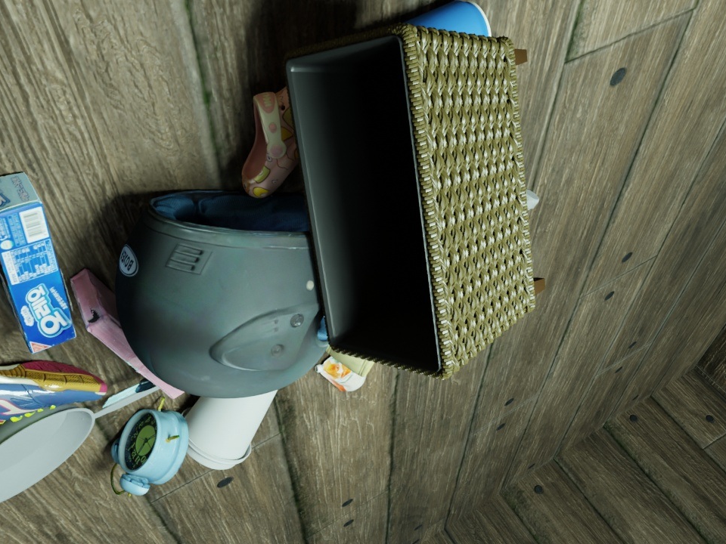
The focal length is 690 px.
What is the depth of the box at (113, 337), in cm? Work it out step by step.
Opposite edges: (80, 270), (172, 398)
Real span ~ 20.9 cm
Span in pixels = sqrt((172 - 80)**2 + (398 - 270)**2) = 158 px
Distance from the camera = focal length * real span / span in pixels = 690 * 20.9 / 158 = 91.3 cm
